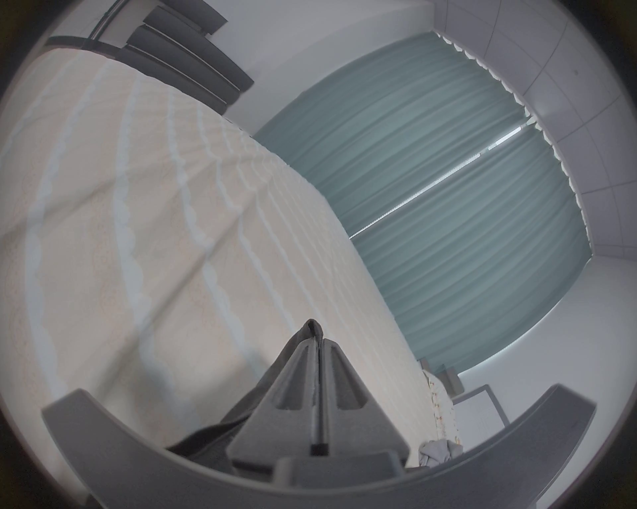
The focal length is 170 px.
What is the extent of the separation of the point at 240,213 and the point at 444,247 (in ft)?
4.830

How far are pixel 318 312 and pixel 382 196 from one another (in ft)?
4.271

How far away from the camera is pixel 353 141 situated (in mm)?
1360

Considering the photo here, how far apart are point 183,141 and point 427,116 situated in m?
1.837

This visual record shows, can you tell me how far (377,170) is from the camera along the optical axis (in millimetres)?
1318

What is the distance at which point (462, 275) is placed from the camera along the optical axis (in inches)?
44.81

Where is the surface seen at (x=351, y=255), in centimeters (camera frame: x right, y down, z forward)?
(16.2, 0.6, 83.1)

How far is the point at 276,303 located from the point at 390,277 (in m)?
1.321

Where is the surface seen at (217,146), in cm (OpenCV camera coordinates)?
(-18.8, -20.1, 26.3)

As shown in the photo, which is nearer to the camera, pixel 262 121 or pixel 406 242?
pixel 406 242

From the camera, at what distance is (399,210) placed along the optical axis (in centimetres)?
128.9

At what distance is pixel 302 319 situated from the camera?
0.762 feet

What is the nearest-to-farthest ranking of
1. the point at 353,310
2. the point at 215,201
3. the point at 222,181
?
the point at 215,201 → the point at 222,181 → the point at 353,310

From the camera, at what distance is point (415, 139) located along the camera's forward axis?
1178mm

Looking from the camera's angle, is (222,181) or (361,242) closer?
(222,181)

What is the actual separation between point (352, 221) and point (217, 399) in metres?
1.435

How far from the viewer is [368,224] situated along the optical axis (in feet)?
4.537

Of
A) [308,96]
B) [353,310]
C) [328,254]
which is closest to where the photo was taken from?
[353,310]

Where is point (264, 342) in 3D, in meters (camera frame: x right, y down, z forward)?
(-0.054, 0.090, 0.159)

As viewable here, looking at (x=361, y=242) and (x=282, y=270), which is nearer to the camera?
(x=282, y=270)

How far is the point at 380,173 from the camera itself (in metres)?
1.313

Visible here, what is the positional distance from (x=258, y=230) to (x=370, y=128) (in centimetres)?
161.2

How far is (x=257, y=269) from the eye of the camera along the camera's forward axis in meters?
0.211
